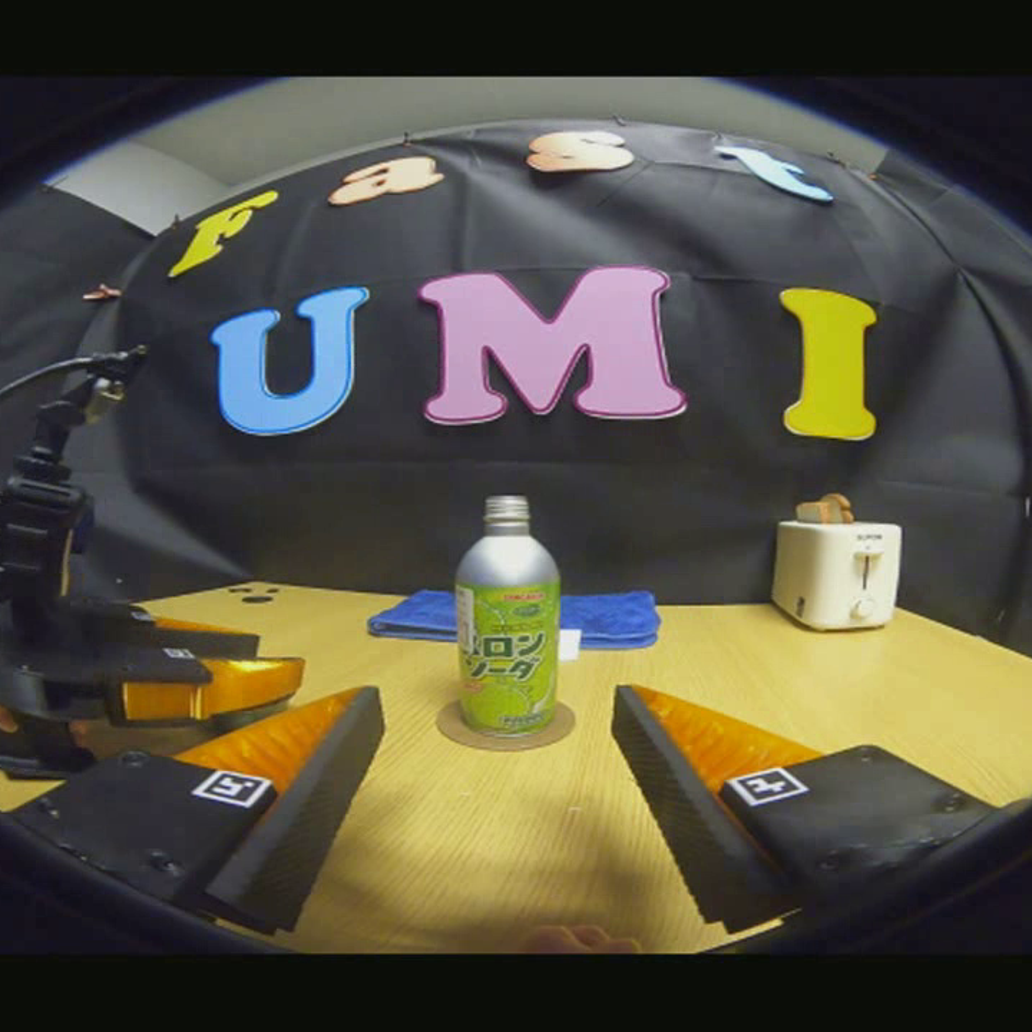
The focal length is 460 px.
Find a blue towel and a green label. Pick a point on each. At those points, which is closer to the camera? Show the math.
Blue towel: pixel (618, 621), depth ≈ 49.1 cm
Green label: pixel (503, 618), depth ≈ 25.9 cm
Compare the depths: 25.9 < 49.1
Answer: green label
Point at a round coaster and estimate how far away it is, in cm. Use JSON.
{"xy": [503, 743], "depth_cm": 27.3}
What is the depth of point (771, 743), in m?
0.092
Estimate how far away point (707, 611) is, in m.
0.591
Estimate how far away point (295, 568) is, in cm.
74.9
